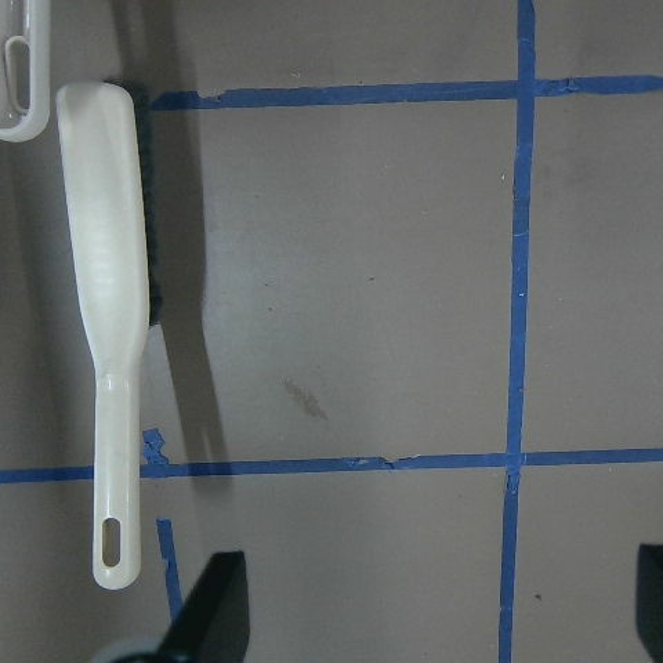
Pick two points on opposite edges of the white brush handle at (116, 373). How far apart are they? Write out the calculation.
Actual size: about 26.7 cm
Edges: (94, 83), (133, 580)
Size in the image = sqrt((133 - 94)^2 + (580 - 83)^2) = 499 px
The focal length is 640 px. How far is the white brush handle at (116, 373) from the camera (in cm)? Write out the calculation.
Depth = focal length * actual size / size in the image = 640 * 26.7 / 499 = 34.2 cm
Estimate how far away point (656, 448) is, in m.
0.44
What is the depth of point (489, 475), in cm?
44.5
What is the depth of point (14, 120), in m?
0.29
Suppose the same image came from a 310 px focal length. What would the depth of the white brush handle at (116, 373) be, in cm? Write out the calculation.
Depth = focal length * actual size / size in the image = 310 * 26.7 / 499 = 16.6 cm
